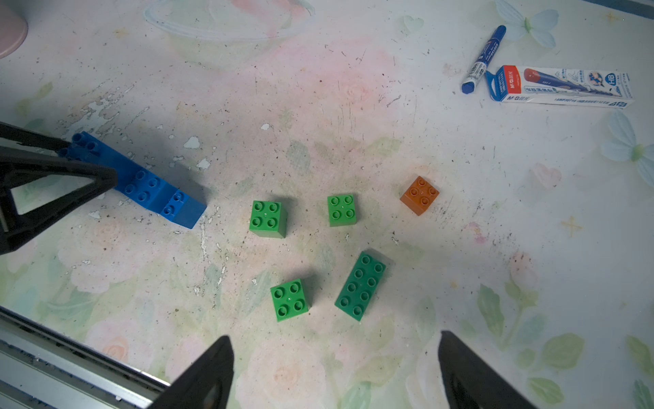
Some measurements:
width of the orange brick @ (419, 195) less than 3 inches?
yes
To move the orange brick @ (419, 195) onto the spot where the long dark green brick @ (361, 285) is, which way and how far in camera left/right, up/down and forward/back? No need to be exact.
left: 3 inches, then down: 4 inches, then back: 1 inch
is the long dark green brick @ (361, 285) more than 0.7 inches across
yes
